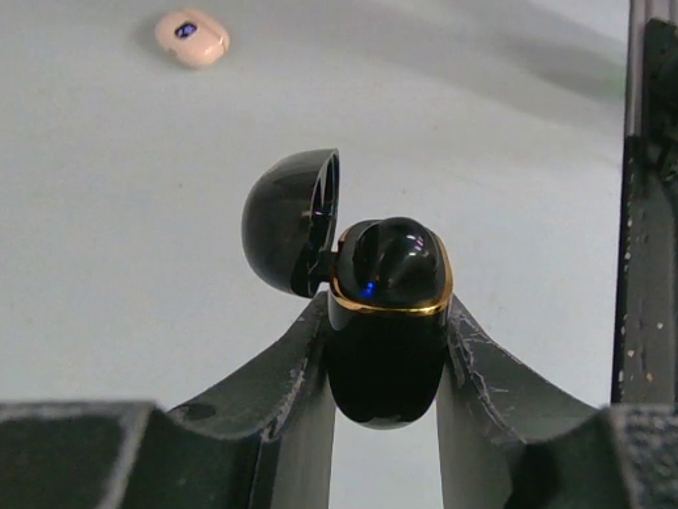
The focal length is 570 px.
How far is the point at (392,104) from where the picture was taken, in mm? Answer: around 479 mm
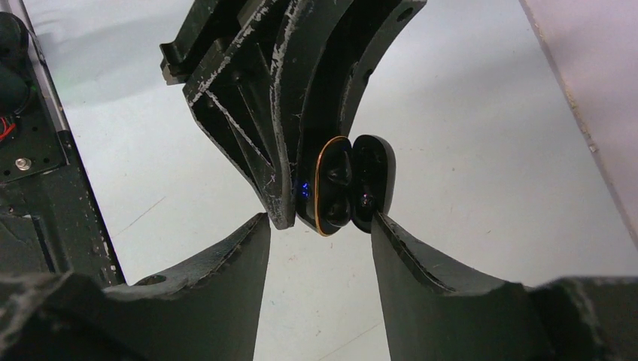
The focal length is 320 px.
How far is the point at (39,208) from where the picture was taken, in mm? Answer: around 365 mm
